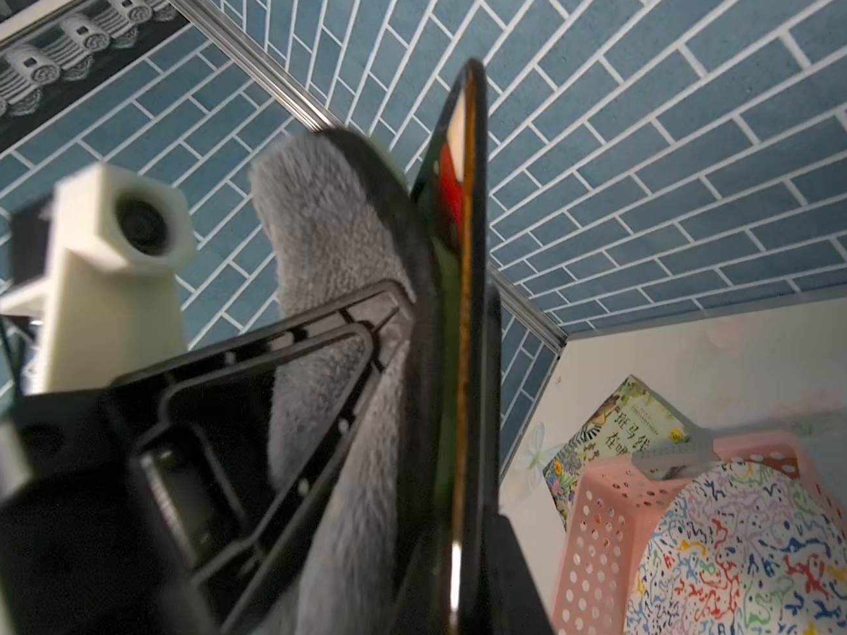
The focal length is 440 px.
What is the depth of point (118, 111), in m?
0.62
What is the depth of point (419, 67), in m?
0.57
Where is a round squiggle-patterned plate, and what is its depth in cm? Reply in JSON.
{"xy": [748, 582], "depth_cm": 29.4}
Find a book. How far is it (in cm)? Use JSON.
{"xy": [632, 423], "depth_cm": 57.7}
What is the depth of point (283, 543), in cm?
9.7
